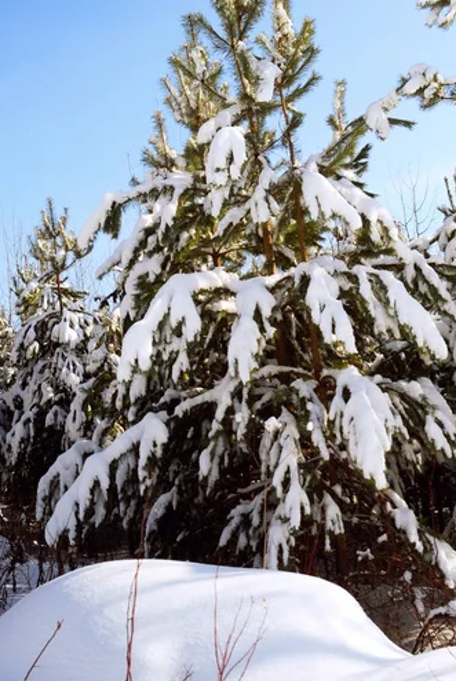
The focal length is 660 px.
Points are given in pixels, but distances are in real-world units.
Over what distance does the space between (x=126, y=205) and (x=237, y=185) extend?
78 centimetres

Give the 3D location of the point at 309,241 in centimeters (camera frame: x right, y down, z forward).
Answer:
(59, -72, 481)

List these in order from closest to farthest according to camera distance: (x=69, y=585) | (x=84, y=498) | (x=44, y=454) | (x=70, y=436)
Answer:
(x=69, y=585) → (x=84, y=498) → (x=70, y=436) → (x=44, y=454)

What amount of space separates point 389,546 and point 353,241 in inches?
82.4

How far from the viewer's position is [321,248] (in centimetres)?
511

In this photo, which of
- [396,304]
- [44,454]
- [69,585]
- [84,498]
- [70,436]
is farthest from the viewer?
[44,454]

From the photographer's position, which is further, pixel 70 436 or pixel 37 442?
pixel 37 442

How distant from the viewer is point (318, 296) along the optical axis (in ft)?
11.9

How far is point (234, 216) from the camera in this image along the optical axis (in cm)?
438

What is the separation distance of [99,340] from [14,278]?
368 inches

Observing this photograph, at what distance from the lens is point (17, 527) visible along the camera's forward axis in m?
5.83

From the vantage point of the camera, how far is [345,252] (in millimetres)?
4545

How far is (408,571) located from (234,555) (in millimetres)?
1275

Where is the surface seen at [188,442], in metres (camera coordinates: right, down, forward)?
(-0.30, 0.76, 4.92)

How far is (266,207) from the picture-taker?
13.0ft

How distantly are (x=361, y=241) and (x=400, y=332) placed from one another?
0.79 meters

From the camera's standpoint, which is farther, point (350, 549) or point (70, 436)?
point (70, 436)

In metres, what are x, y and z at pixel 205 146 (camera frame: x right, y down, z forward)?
(-0.16, -1.40, 4.75)

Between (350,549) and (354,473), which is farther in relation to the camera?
(350,549)

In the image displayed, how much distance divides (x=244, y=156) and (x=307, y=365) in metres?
1.72

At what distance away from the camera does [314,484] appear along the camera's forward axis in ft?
13.6

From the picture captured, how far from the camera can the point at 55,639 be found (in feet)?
8.33

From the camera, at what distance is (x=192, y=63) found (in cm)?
490
